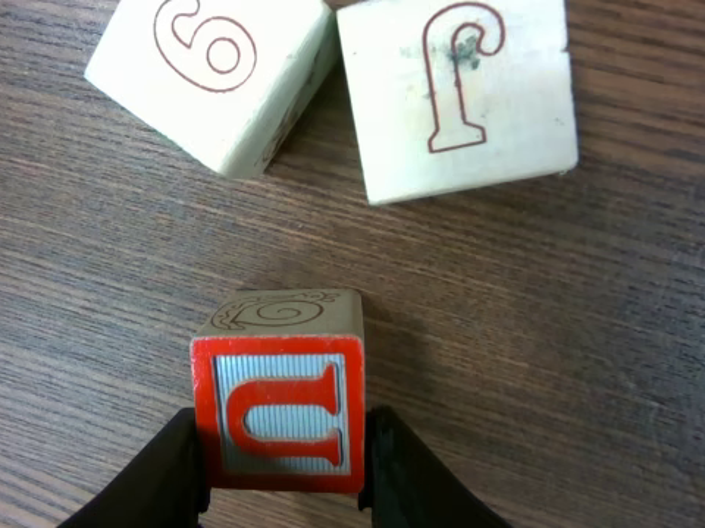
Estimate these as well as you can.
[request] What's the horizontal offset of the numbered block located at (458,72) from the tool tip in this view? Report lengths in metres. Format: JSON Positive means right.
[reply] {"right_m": 0.025}
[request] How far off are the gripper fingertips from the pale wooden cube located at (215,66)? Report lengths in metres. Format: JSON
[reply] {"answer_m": 0.069}
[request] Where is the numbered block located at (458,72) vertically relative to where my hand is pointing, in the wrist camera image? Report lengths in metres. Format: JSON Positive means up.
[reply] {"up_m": 0.067}
